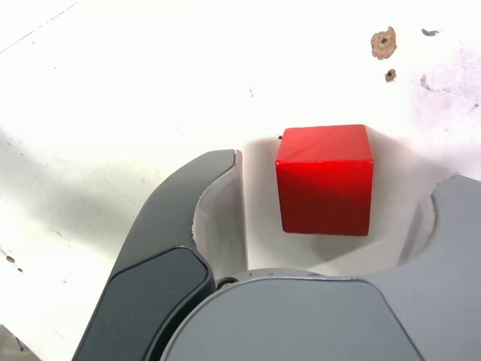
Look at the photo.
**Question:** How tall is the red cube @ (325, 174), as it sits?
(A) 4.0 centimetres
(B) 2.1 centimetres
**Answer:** A

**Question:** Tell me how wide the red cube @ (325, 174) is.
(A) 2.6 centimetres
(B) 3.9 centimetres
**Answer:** B

